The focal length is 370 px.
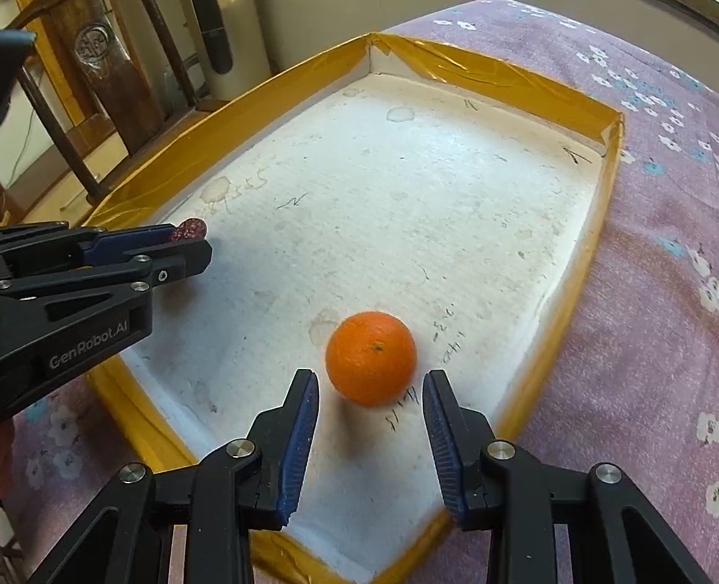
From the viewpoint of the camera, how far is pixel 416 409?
142 mm

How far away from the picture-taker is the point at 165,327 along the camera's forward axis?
17.2cm

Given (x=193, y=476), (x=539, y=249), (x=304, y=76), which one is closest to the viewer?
(x=193, y=476)

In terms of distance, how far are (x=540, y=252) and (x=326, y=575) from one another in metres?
0.176

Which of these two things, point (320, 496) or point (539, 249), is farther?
point (539, 249)

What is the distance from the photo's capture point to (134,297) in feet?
0.343

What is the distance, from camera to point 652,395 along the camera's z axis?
0.429 feet

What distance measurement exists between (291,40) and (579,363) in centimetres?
205.4

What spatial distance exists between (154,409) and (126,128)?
867 mm

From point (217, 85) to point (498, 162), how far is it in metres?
1.895

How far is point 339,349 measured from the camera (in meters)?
0.131

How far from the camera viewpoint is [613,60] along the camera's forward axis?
32.7cm

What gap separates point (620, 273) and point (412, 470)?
0.503ft

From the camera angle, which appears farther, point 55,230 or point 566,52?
point 566,52

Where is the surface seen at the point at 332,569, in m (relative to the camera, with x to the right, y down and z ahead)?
(-0.010, 0.104, 0.109)

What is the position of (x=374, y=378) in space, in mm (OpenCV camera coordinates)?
(5, 30, 125)

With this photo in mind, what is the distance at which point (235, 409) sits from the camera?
0.148 m

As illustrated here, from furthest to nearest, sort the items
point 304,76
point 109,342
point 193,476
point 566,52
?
1. point 566,52
2. point 304,76
3. point 109,342
4. point 193,476

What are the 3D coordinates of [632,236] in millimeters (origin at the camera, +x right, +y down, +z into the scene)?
(166, -33, 177)

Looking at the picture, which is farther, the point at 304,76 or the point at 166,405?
the point at 304,76

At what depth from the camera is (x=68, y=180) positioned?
3.528ft

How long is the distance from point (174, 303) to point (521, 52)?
427 mm

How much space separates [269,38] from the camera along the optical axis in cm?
166.7
